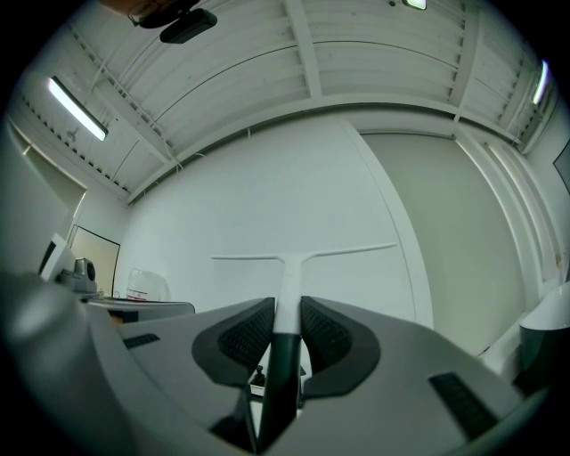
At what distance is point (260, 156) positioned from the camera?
980 millimetres

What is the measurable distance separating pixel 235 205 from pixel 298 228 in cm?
46.0

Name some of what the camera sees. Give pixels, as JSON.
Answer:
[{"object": "squeegee", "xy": [287, 268]}]

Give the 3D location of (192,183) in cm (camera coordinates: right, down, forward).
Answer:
(-97.8, -48.3, 116.7)

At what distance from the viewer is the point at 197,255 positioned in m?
0.756

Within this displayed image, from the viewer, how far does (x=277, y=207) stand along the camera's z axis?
72.1cm

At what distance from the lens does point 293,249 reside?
600mm

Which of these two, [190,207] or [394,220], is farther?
[190,207]

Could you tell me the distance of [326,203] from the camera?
25.49 inches

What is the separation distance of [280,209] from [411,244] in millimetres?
648

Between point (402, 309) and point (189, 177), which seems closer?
point (402, 309)

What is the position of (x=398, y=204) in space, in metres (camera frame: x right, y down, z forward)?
(0.537, -0.124, 0.535)

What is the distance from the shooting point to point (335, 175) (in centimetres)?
70.3

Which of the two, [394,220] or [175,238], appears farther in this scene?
[175,238]

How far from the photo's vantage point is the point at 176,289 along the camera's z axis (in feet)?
2.289

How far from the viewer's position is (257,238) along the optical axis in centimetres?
67.7

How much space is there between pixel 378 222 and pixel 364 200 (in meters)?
0.128

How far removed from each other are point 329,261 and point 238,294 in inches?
17.80
